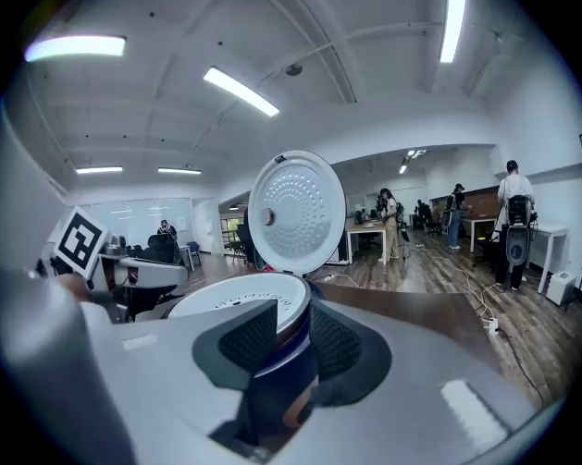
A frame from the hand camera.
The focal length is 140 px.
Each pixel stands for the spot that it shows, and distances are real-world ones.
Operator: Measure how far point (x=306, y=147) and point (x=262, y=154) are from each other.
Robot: Straight line: 1.48 m.
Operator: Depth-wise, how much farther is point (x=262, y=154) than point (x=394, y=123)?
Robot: Close to 1.88 m.
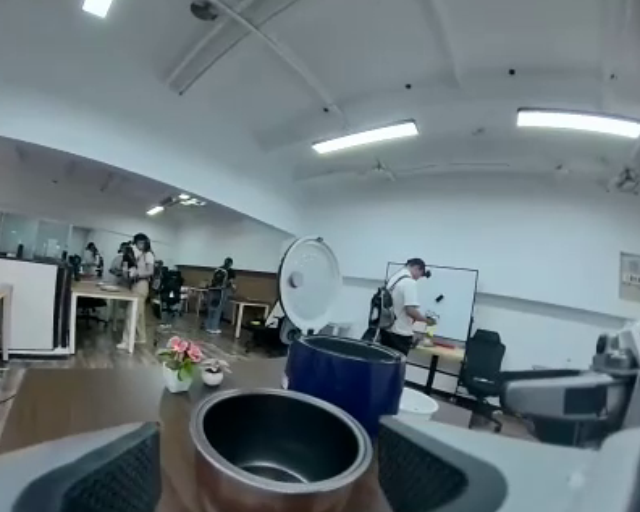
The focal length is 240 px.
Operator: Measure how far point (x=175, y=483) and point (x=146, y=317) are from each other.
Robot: Straight line: 3.51 m.
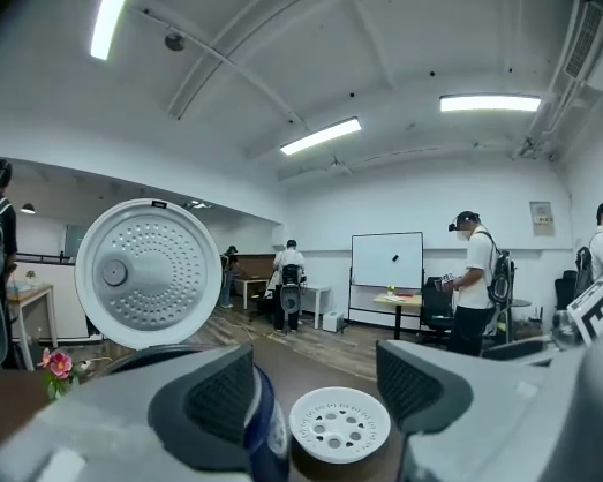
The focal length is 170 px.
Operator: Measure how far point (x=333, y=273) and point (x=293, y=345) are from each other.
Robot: Straight line: 1.56 m.
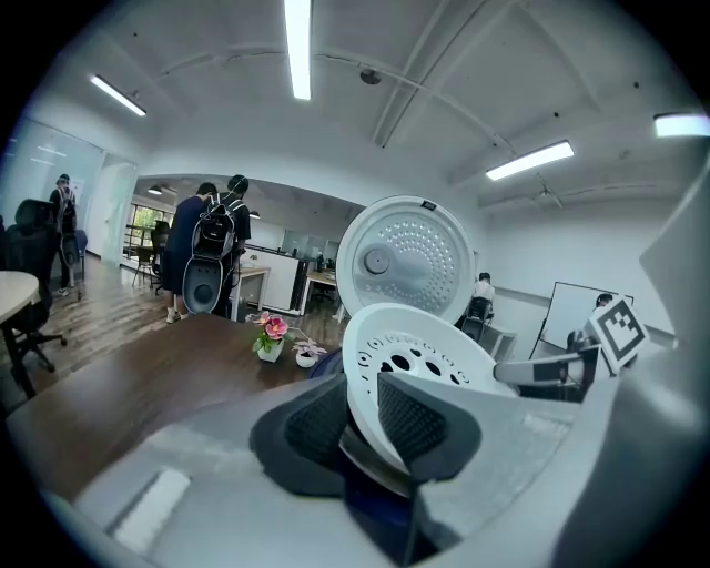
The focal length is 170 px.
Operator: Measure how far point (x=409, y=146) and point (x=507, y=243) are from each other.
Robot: Straight line: 2.36 m.
